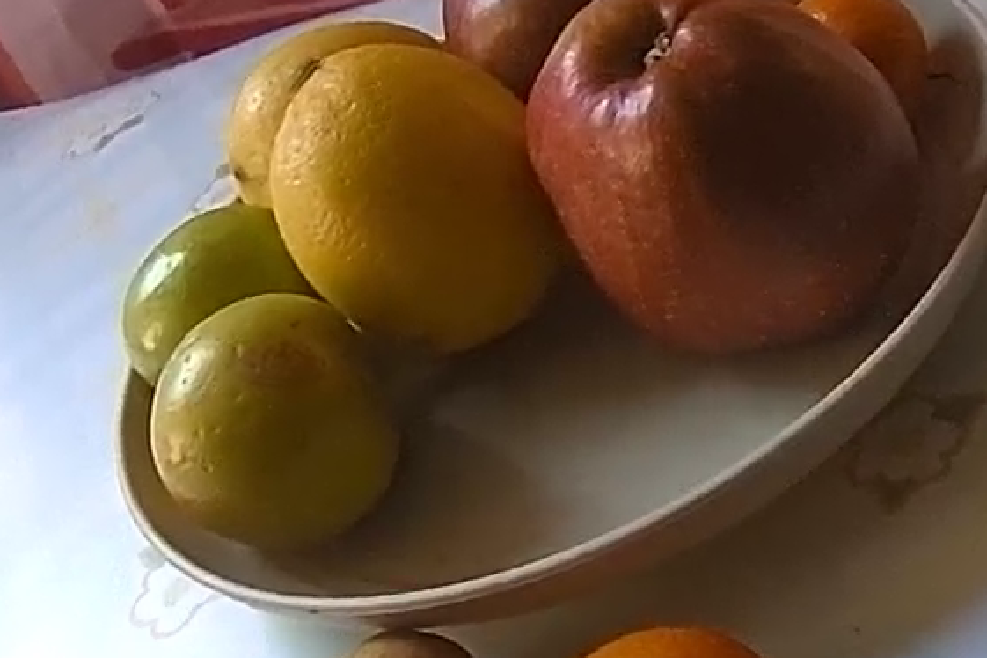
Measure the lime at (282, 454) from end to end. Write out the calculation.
Physical size ≈ 4.8 cm
Edges: (212, 314), (327, 544)
Size in the image = sqrt((327 - 212)^2 + (544 - 314)^2) = 257 px
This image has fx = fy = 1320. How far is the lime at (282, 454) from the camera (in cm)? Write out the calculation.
Distance from the camera = focal length * physical size / size in the image = 1320 * 4.8 / 257 = 24.7 cm
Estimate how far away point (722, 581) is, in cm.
21.5
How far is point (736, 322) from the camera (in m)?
0.224
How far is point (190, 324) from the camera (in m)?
0.267
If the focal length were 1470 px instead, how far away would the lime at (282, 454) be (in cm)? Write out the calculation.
Distance from the camera = focal length * physical size / size in the image = 1470 * 4.8 / 257 = 27.5 cm
